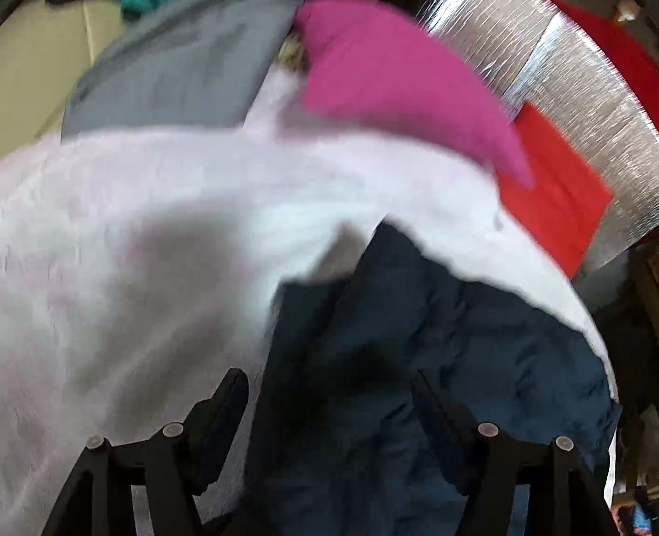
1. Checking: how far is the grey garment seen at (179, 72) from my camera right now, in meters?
Approx. 0.254 meters
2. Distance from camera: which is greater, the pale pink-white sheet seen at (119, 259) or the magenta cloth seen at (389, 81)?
The magenta cloth
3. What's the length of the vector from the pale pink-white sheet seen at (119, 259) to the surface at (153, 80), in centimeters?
Approx. 23.9 centimeters
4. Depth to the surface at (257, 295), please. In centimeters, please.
Approx. 19.0 centimeters
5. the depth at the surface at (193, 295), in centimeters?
Approx. 17.2 centimeters
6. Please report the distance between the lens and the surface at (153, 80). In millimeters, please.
Approx. 239 millimeters
